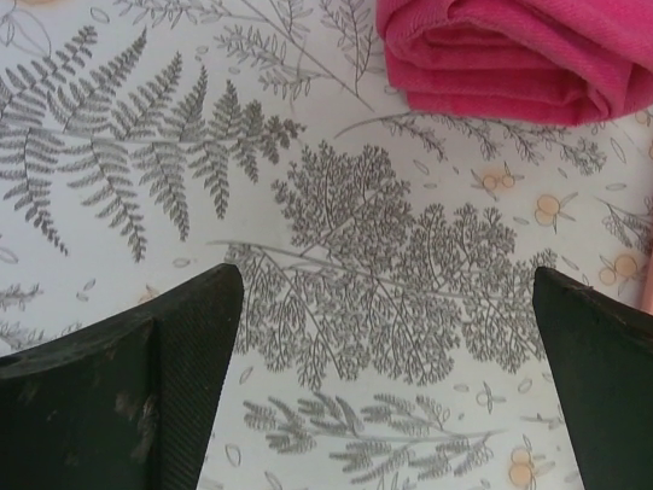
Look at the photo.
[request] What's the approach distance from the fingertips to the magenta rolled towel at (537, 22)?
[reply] 6.8 centimetres.
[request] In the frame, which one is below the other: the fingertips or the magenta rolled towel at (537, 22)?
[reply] The fingertips.
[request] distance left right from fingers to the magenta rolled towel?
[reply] 5.0 centimetres right.
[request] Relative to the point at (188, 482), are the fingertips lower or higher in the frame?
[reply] Higher.
